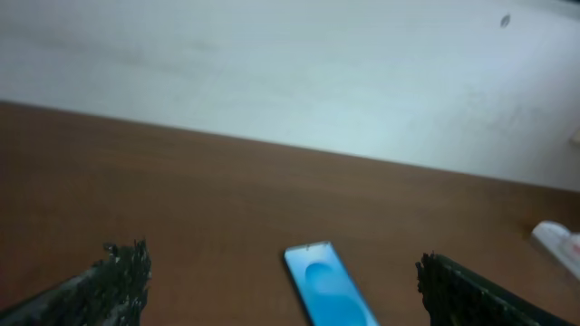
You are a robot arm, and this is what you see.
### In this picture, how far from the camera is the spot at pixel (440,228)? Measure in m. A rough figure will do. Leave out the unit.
0.53

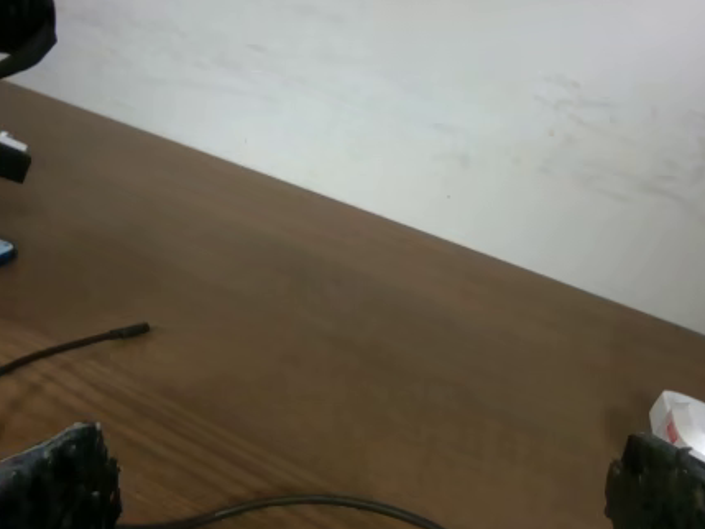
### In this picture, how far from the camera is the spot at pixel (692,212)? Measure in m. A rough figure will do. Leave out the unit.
0.54

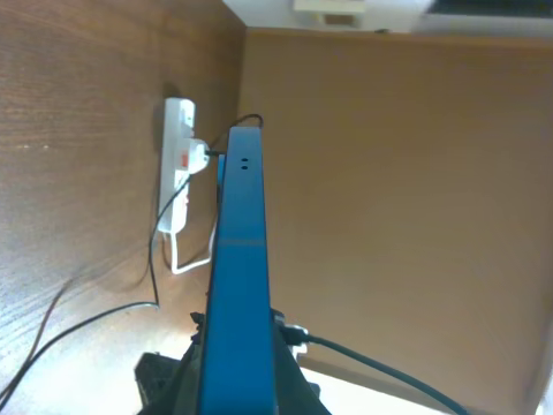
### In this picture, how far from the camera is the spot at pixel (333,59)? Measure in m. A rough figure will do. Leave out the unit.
0.87

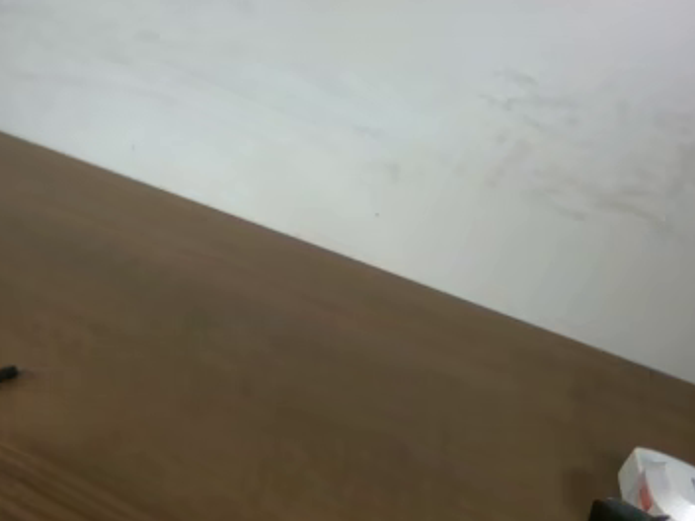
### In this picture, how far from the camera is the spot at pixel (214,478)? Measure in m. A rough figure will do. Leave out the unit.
0.33

